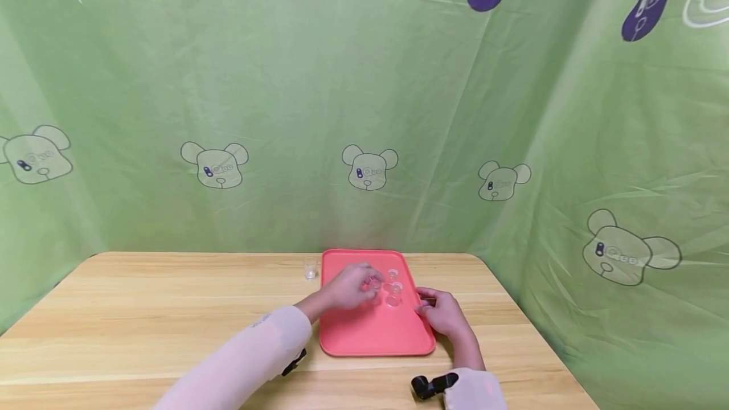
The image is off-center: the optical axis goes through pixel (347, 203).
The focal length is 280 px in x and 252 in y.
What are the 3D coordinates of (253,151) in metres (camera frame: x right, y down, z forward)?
(-0.192, -0.118, 0.561)

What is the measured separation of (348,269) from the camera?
0.524 meters

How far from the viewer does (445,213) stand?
704mm

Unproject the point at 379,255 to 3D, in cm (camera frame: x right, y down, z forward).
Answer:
(8.7, 15.6, 73.5)

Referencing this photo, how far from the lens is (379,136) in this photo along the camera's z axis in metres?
0.566

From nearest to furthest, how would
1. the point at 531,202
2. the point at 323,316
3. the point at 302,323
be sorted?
the point at 302,323
the point at 323,316
the point at 531,202

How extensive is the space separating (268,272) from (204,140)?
1.163 ft

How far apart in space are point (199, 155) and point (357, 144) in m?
0.316

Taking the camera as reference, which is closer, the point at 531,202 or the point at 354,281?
the point at 354,281

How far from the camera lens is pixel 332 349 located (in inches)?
19.65

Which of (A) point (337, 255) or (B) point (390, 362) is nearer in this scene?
(B) point (390, 362)

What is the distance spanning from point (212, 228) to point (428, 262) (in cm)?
56.4

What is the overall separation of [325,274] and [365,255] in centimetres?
12.8

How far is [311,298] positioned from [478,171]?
48.0 centimetres

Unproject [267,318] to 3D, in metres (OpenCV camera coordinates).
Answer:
(-0.115, 0.182, 0.392)

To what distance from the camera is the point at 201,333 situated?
19.39 inches

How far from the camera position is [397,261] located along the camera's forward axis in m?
0.720

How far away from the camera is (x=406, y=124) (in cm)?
55.4

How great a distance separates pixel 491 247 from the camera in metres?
0.744

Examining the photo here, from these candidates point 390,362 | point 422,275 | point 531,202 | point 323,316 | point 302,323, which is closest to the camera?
point 302,323

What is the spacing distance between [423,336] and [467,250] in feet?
1.101

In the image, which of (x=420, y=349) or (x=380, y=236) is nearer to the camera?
(x=420, y=349)

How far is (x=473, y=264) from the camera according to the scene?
753 millimetres
